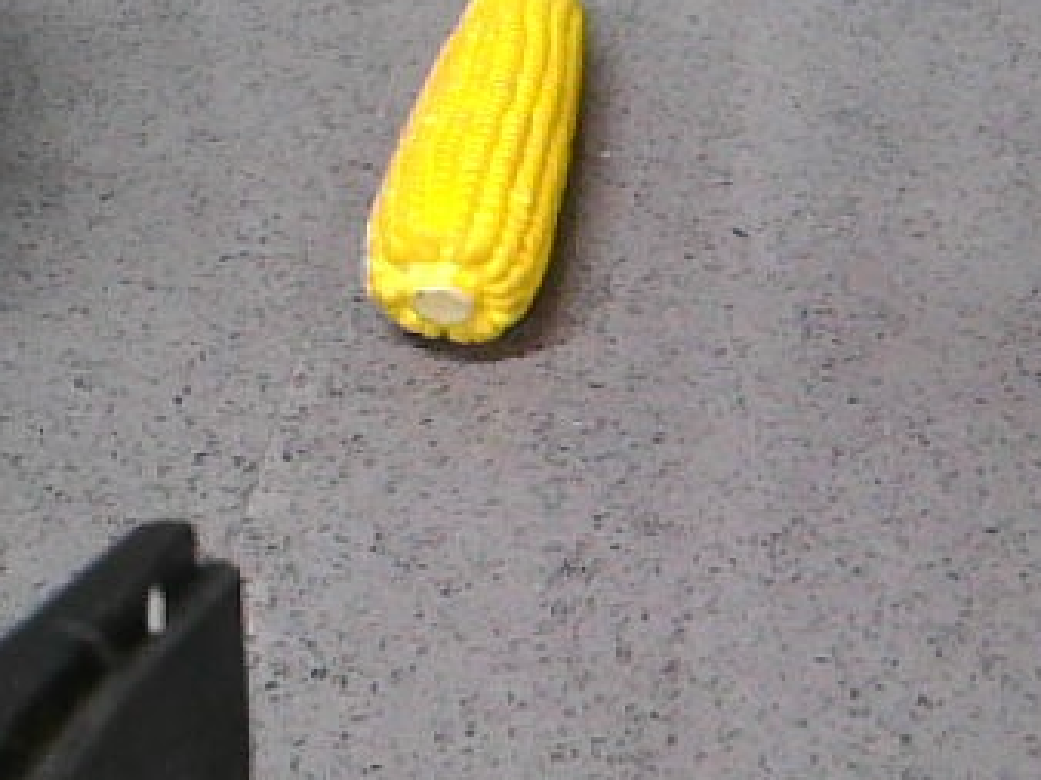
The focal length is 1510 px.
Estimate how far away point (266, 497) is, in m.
0.384
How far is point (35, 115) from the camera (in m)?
0.509
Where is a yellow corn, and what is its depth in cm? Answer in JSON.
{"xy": [466, 205], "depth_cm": 40.4}
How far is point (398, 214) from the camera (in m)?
0.408
